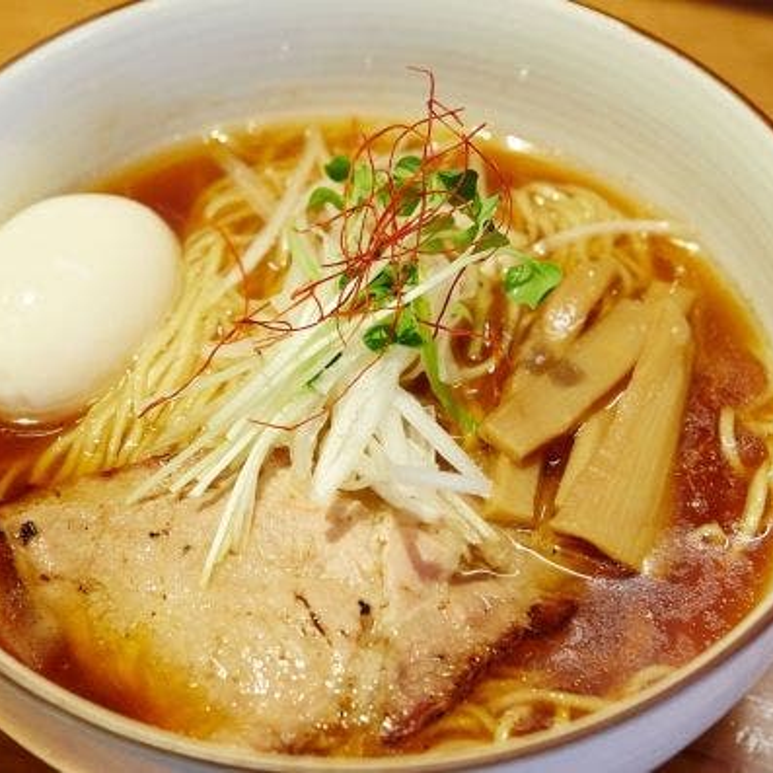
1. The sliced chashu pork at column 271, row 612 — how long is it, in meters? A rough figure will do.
0.10 meters
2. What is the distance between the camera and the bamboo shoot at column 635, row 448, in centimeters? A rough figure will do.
39 centimeters
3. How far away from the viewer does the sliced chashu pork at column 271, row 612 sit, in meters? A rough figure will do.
0.36 meters
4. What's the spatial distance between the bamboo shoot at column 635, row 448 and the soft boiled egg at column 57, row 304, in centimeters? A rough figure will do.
12 centimeters
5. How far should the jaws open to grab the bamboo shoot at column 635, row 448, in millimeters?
14 millimeters
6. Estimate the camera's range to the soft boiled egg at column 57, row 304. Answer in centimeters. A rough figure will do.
41 centimeters
